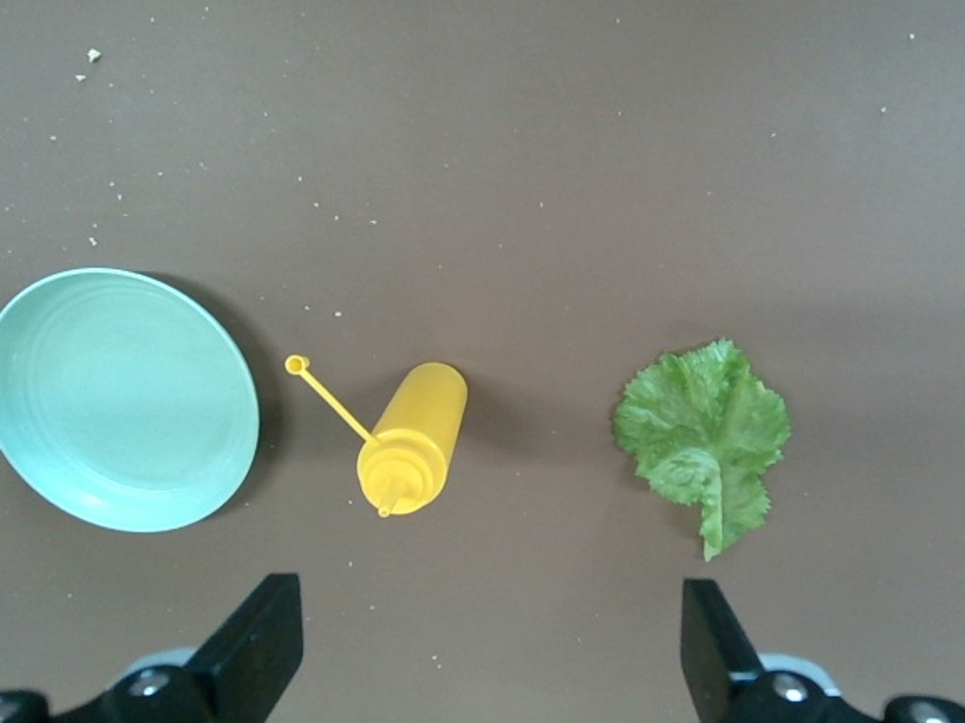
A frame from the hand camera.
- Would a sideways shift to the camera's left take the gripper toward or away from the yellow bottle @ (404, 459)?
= toward
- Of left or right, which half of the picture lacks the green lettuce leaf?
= left
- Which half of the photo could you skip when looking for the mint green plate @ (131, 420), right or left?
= right
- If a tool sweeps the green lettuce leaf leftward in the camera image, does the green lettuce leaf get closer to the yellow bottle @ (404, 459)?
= yes
